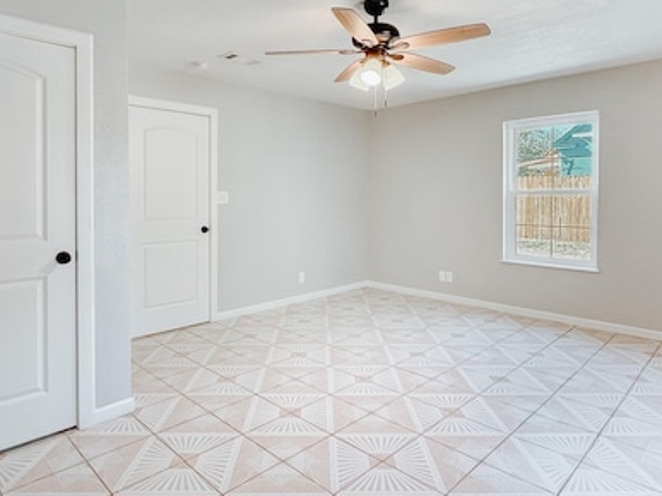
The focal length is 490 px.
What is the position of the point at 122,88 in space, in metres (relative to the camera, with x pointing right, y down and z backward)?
(-1.16, -0.89, -2.63)

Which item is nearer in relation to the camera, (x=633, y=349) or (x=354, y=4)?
(x=354, y=4)

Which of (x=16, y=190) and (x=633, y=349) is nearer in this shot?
(x=16, y=190)

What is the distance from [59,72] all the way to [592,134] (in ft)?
14.3

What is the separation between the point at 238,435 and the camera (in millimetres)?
2638

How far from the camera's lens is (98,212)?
2.63m

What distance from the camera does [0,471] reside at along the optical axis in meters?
2.29

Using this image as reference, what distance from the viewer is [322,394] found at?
3.18 meters

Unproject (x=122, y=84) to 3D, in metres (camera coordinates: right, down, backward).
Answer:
(-1.16, -0.91, -2.62)

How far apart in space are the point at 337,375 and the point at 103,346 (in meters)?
1.54

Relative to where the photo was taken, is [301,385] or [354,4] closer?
[354,4]

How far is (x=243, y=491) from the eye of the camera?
7.08 ft

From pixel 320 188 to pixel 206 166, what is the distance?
157cm

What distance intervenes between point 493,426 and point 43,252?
8.26 ft

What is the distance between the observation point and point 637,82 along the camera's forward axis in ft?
13.6

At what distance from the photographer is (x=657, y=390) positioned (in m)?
3.25

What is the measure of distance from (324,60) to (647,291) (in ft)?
11.1

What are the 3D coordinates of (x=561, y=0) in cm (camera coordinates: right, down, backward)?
(136, -146, -280)

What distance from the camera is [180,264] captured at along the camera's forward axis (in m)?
4.54

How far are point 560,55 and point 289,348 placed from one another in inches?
127

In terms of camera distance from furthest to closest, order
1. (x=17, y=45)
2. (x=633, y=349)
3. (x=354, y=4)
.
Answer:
(x=633, y=349)
(x=354, y=4)
(x=17, y=45)

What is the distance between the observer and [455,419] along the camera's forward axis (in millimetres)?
2841

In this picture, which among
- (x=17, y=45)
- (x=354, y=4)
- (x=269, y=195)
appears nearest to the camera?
(x=17, y=45)
